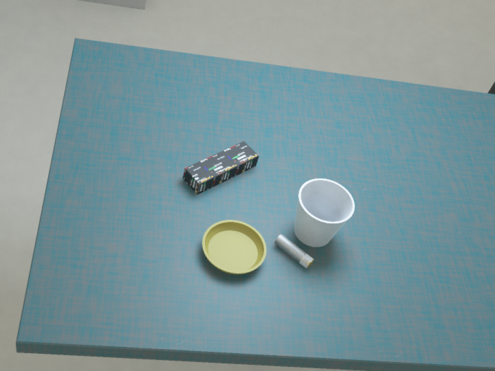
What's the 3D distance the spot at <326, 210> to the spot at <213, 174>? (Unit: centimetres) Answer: 19.2
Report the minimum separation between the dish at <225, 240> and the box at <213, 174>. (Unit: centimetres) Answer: 7.1
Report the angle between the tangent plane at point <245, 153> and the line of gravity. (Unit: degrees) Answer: 90
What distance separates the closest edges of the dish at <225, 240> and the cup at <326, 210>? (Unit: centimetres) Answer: 6.0
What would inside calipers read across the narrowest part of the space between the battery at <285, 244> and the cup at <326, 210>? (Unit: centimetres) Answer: 2.0
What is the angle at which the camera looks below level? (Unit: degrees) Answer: 47
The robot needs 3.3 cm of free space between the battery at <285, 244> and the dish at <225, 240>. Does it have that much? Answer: No
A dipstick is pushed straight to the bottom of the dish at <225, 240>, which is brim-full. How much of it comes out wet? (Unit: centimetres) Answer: 1.3
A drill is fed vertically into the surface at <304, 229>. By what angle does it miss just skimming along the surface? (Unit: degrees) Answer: 10
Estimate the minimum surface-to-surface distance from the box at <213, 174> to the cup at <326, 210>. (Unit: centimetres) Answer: 11.9
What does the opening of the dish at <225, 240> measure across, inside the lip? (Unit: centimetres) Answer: 9.1
